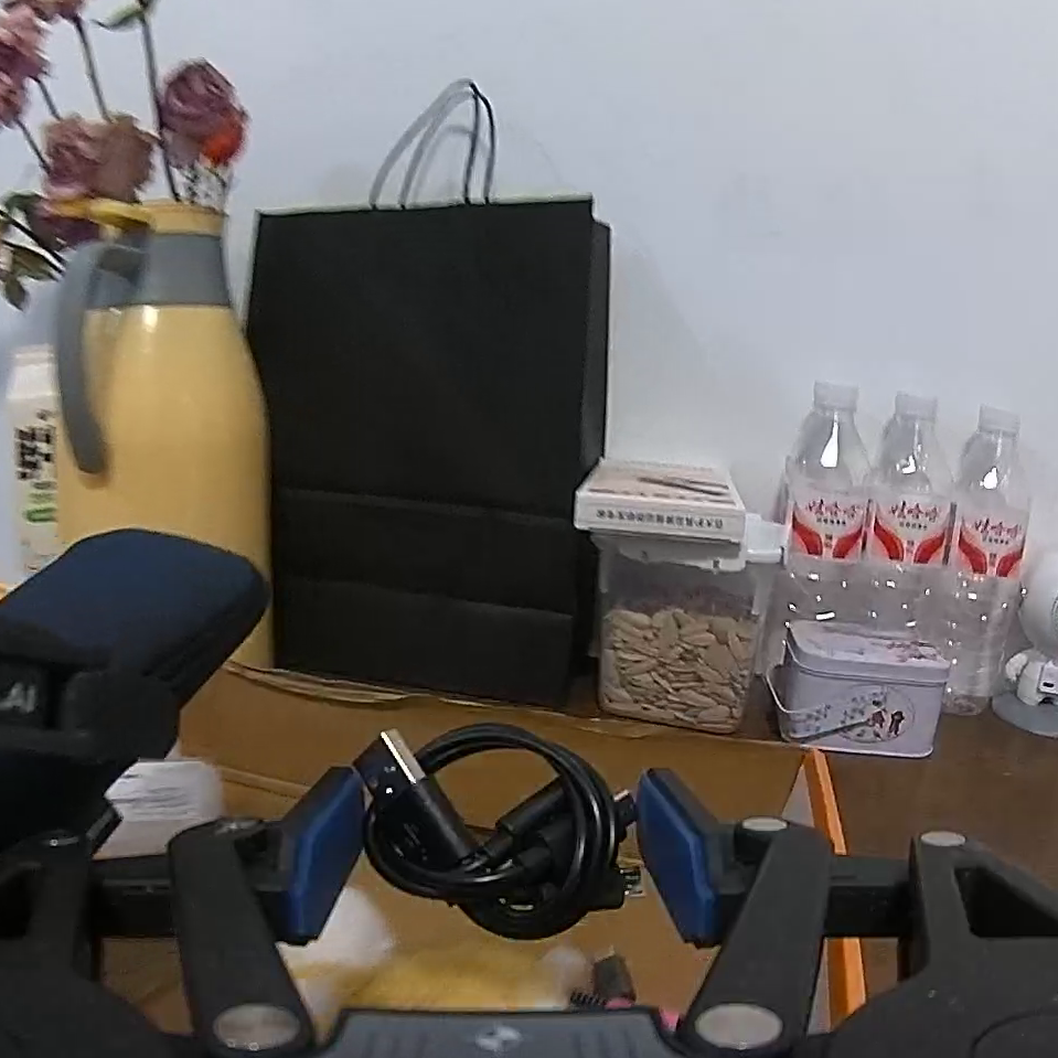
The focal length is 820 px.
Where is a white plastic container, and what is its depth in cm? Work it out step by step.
Position in the image: (680, 610)
Endpoints: (599, 627), (763, 623)
Size in pixels = sqrt((763 - 599)**2 + (627 - 623)**2) = 164 px
Real size ~ 10.3 cm
Distance = focal length * real size / size in pixels = 820 * 10.3 / 164 = 51.5 cm
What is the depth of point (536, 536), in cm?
51.4
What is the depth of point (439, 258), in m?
0.497
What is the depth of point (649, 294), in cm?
57.2
